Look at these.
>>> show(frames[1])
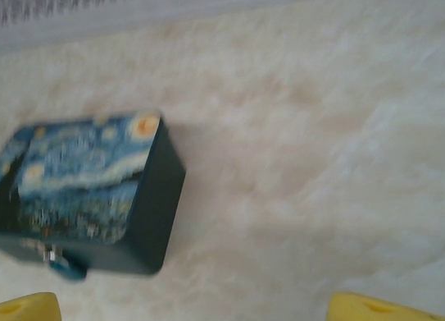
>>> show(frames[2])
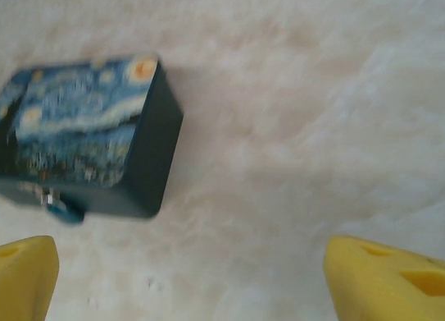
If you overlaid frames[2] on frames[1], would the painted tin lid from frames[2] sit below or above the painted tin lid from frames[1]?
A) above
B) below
A)
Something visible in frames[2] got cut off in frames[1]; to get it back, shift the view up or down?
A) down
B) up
A)
